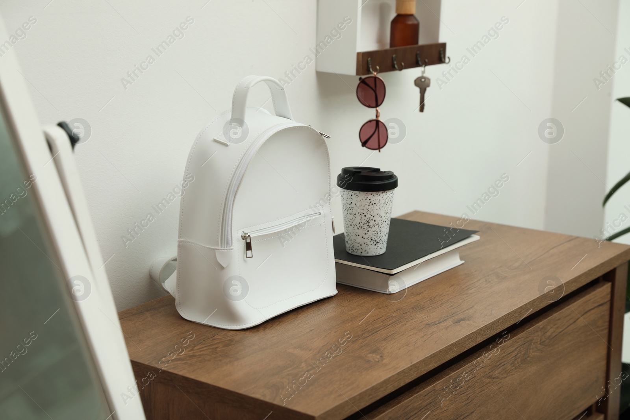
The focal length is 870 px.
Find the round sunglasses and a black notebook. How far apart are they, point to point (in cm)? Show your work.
Round sunglasses: pixel (374, 100), depth ≈ 127.9 cm
Black notebook: pixel (406, 246), depth ≈ 122.1 cm
Gap in the image plane ≈ 21.6 cm
Depth gap = 127.9 − 122.1 = 5.8 cm
Straight-line distance = √(gap in the image plane² + depth gap²) = √(21.6² + 5.8²) = 22.4 cm
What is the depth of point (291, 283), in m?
1.08
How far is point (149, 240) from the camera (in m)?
1.17
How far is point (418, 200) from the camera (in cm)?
164.1
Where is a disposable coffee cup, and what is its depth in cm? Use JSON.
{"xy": [367, 208], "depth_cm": 117.3}
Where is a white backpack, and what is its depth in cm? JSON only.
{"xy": [254, 217], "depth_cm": 104.3}
